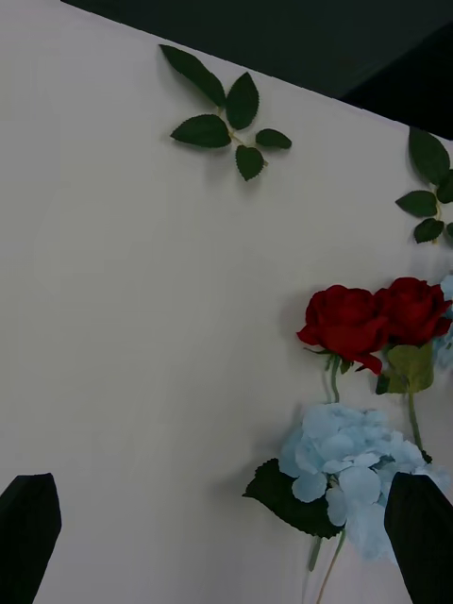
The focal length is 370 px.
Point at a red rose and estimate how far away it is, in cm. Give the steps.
Pixel: (346, 324)
Edges: (308, 305), (387, 339)
Span in pixels = √((387 - 308)² + (339 - 305)²) = 86 px
Physical span ≈ 8.6 cm
Depth = focal length × physical span / span in pixels = 370 × 8.6 / 86 = 37.0 cm
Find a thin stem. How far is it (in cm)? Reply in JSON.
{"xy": [329, 571], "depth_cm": 41.3}
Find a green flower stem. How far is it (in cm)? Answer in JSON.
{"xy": [417, 432], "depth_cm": 44.8}
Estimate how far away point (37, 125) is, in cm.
30.6
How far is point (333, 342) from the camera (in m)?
0.36
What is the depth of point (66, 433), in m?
0.32
